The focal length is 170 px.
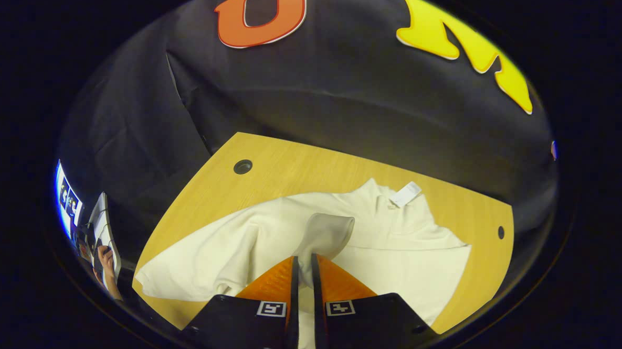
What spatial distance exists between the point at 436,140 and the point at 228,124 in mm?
664

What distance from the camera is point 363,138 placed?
41.1 centimetres

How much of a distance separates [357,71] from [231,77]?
348 millimetres

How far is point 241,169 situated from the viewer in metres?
0.434

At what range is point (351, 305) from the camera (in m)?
0.058

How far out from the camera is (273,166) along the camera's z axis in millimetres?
440

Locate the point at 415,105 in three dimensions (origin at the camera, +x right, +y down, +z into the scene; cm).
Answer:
(22.3, -16.9, 27.9)

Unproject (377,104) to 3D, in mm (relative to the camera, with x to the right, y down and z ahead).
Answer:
(145, -176, 320)

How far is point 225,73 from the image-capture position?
14.25 inches

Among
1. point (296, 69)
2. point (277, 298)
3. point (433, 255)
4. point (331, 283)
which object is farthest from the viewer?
point (296, 69)

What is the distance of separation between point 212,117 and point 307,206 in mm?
536

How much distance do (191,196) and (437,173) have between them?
69.3 cm

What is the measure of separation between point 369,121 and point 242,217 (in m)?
0.372

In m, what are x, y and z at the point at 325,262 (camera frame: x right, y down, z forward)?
(0.012, 0.083, 0.123)

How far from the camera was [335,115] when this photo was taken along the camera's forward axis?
38.8cm

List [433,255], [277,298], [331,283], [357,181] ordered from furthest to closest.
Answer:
[357,181] > [433,255] > [331,283] > [277,298]

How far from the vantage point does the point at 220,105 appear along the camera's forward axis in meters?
0.480

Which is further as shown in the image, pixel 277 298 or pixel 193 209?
pixel 193 209

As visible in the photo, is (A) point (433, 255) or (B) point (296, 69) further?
(B) point (296, 69)

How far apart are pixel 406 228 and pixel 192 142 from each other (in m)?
0.849

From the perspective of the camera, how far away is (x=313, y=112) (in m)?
0.404

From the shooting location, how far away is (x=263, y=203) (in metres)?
0.341

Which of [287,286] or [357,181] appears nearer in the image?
[287,286]
